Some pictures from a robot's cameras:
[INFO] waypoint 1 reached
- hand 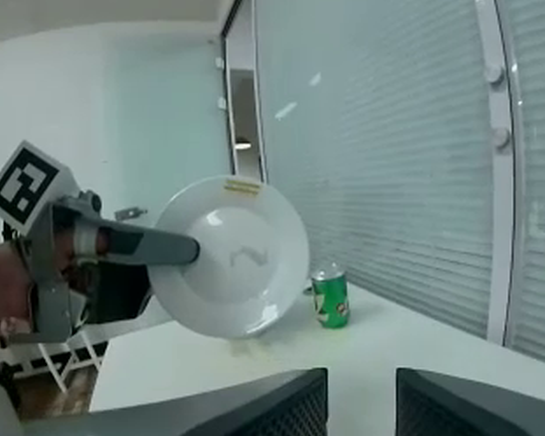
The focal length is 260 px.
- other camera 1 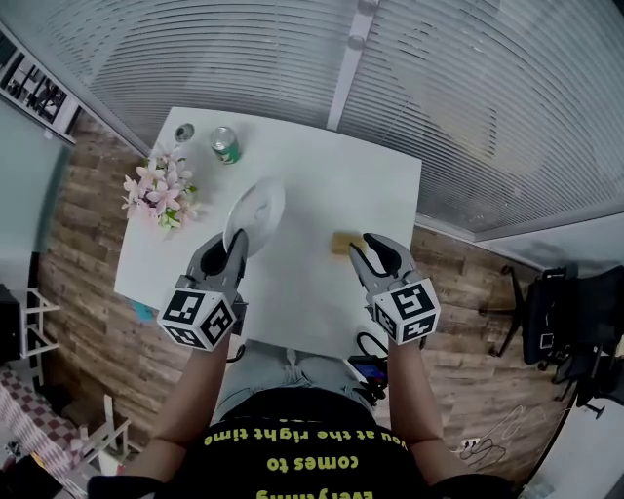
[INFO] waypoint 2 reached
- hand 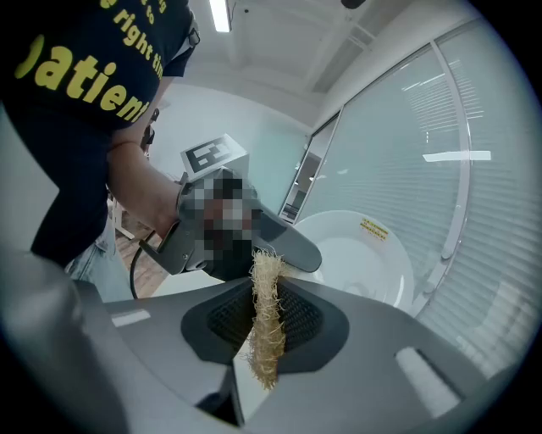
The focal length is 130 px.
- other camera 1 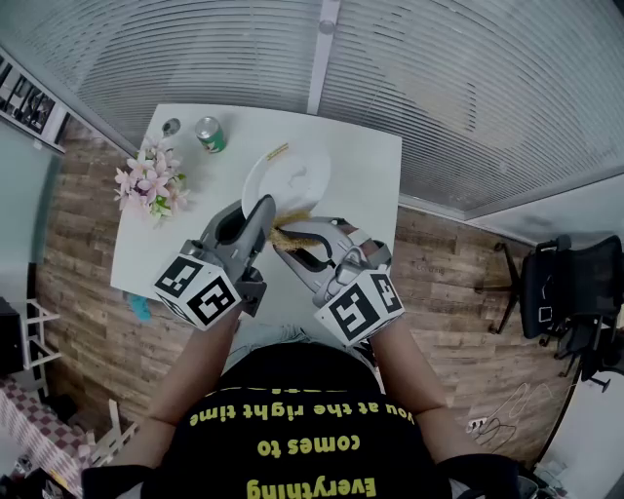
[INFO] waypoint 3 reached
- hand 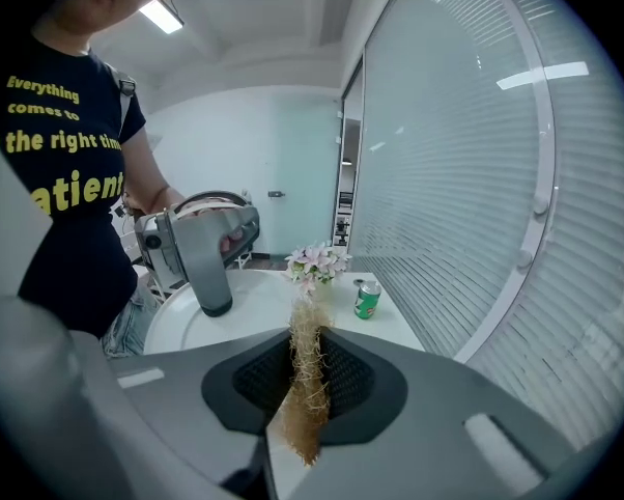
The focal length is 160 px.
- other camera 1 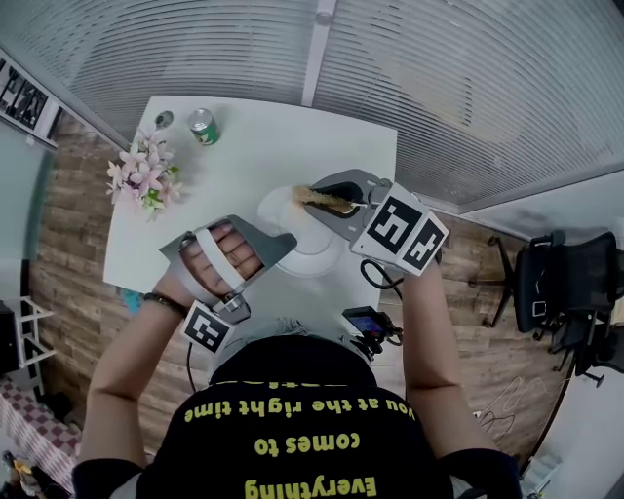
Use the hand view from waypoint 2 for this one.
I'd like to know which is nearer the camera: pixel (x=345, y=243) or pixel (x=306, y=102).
pixel (x=345, y=243)
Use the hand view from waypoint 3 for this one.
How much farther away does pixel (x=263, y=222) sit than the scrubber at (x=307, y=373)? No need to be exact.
around 204 cm
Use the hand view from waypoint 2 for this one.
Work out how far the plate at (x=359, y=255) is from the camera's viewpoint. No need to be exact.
around 13 cm
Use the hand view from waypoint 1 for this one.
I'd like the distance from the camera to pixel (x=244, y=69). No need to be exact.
around 218 cm
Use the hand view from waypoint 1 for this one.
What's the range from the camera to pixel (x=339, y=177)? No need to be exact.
around 75 cm
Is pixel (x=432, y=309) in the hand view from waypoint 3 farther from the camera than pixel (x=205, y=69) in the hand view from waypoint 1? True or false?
false
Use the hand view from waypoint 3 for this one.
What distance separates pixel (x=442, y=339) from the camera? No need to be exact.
around 34 cm
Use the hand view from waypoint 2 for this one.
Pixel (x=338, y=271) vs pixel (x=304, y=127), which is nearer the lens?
pixel (x=338, y=271)
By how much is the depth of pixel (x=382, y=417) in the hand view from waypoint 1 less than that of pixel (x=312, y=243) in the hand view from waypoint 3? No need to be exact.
204 cm
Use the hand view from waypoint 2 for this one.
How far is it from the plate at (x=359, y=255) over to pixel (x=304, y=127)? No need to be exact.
around 247 cm
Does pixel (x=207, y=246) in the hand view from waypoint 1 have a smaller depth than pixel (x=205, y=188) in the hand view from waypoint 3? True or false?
true
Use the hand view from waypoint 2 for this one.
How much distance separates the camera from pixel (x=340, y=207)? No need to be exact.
around 71 cm
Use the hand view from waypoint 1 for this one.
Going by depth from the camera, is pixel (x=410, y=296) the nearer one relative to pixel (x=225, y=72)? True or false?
true
